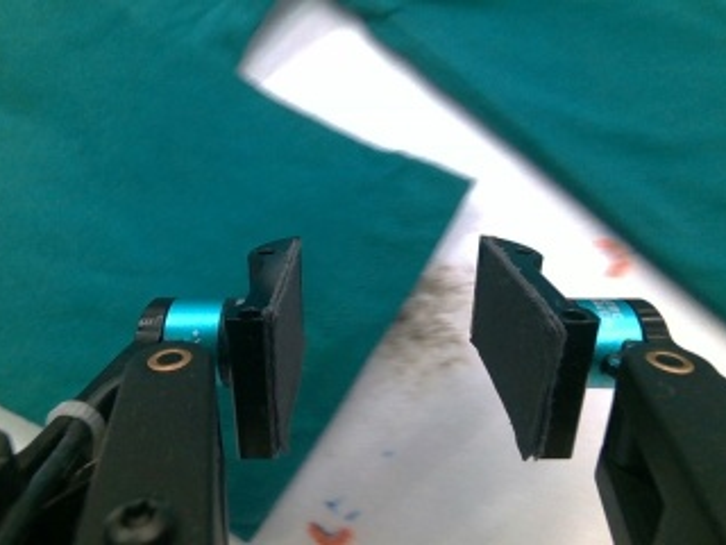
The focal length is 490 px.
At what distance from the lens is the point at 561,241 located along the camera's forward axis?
133 mm

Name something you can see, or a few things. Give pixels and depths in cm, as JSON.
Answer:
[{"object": "cuff", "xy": [150, 228], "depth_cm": 13.2}]

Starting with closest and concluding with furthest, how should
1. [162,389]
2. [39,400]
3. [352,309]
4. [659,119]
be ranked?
[162,389] < [39,400] < [352,309] < [659,119]

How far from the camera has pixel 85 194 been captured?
5.27 inches

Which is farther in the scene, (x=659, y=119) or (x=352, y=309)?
(x=659, y=119)

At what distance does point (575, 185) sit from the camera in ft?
0.453

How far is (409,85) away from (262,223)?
2.58 inches

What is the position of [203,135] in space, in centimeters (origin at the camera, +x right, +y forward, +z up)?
(-4.7, 14.4, 4.1)

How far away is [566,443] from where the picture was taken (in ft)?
0.258

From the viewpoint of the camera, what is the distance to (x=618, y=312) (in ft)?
0.266

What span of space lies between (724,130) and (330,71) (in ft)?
0.387

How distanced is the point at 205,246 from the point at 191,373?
62mm

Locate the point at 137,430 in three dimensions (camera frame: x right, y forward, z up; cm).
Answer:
(-2.6, 5.7, -1.8)

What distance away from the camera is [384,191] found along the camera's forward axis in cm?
13.8

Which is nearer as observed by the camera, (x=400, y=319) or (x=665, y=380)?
(x=665, y=380)

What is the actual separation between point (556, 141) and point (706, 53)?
6.0cm

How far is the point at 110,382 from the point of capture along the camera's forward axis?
0.229ft

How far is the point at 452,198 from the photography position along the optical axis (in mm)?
137
